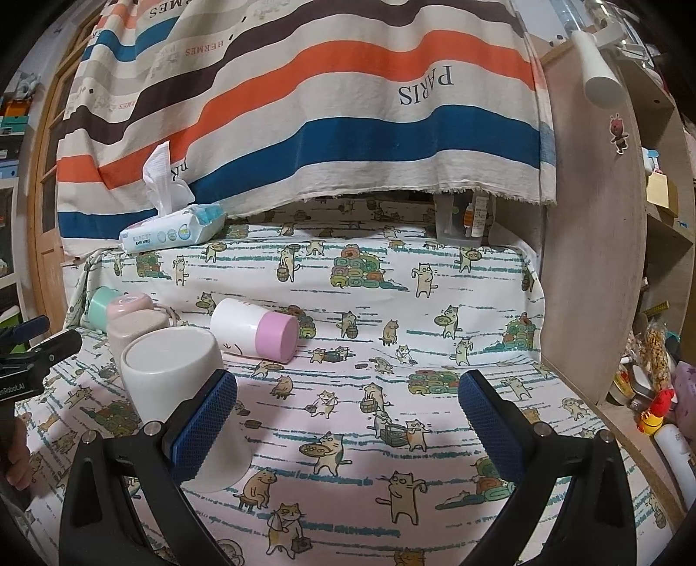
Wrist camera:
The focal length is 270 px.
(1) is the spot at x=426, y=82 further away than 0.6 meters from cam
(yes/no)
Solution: no
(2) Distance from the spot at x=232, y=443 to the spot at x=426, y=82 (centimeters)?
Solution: 48.7 centimeters
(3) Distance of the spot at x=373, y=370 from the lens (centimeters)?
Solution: 32.8 centimeters
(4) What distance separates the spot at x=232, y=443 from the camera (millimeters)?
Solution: 162 millimeters
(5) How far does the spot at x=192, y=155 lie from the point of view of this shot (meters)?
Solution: 0.405 meters
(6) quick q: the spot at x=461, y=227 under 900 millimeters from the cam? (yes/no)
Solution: yes
